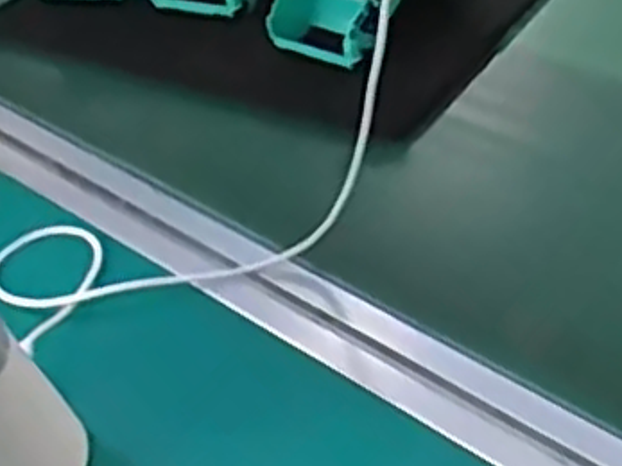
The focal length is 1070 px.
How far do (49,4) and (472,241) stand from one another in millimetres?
385

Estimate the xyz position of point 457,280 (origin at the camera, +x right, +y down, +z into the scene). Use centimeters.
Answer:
(7.7, 2.5, 56.0)

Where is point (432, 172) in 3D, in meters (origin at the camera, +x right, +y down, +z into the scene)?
(0.069, -0.034, 0.603)

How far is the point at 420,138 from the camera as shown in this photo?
61.5cm

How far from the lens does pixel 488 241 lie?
586mm

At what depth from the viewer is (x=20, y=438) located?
423 millimetres

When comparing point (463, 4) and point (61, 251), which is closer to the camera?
point (61, 251)

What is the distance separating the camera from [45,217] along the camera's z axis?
577 millimetres

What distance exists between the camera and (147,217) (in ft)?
2.071

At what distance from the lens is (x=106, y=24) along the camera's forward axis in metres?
0.772

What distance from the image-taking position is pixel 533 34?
2.240 feet

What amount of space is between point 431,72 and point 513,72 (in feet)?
0.184

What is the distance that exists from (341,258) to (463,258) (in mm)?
75

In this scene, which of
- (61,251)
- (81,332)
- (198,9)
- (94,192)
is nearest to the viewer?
(81,332)

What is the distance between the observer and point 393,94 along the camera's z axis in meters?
0.623

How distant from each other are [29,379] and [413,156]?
26.3cm

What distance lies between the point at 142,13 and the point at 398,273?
0.306 m

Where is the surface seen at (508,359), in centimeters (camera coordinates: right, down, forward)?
(9.9, 6.3, 53.1)

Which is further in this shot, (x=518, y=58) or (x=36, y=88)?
(x=36, y=88)

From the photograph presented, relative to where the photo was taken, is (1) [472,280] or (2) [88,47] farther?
(2) [88,47]

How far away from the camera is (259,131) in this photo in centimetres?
67.6

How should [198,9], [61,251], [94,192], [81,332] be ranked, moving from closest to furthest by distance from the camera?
[81,332]
[61,251]
[94,192]
[198,9]

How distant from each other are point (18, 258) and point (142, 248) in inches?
2.65
